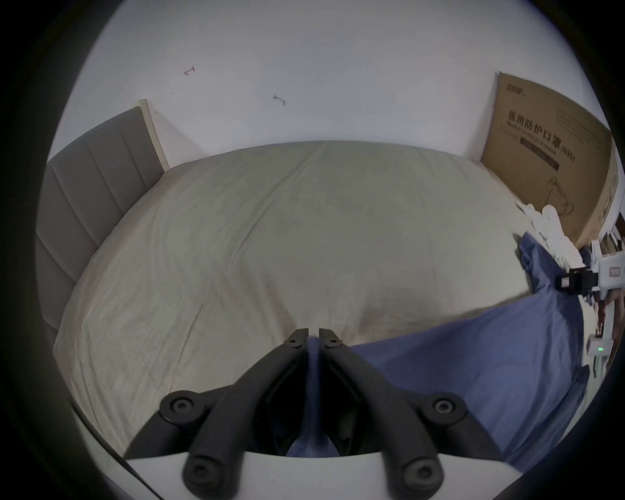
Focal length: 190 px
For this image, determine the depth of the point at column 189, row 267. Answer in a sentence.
In camera coordinates, the point at column 189, row 267 has a depth of 0.241 m.
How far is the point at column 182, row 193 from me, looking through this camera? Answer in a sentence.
The camera sees the point at column 182, row 193 at a depth of 0.418 m.
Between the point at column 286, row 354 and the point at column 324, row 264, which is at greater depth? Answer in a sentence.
From the camera's viewpoint, the farther of the point at column 286, row 354 and the point at column 324, row 264 is the point at column 324, row 264.
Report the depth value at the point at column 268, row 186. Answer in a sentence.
From where the picture was taken, the point at column 268, row 186 is about 0.379 m away.
